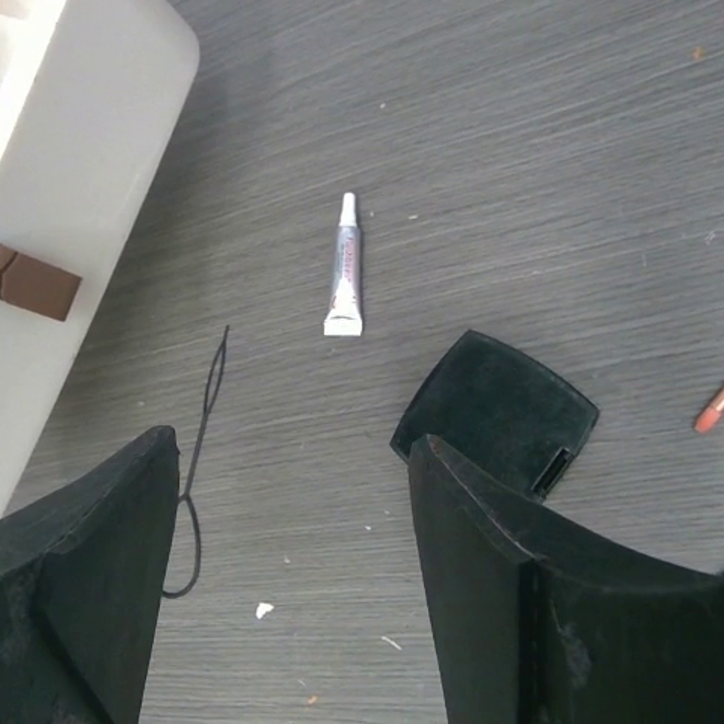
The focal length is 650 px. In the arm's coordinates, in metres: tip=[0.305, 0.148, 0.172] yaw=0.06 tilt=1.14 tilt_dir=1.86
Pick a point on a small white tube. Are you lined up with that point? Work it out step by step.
Small white tube: at (346, 290)
Spot straight below the gripper: (453, 479)
Offset right in the image ≈ -0.046 m
Offset up in the image ≈ 0.092 m
Image right, in the arm's axes = (cos(yaw), sin(yaw)) = (cos(0.06), sin(0.06)) = (0.998, 0.060)
Image up, in the arm's axes = (-sin(yaw), cos(yaw)) = (-0.060, 0.998)
Move = offset right × image right + offset up × image up = -0.046 × (0.998, 0.060) + 0.092 × (-0.060, 0.998) = (-0.051, 0.089) m
New position = tip + move = (0.305, 0.148) + (-0.051, 0.089) = (0.254, 0.237) m
Length of the move = √((-0.051)² + 0.089²) = 0.103 m
Lined up (within 0.02 m)? 0.103 ≥ 0.02, so no
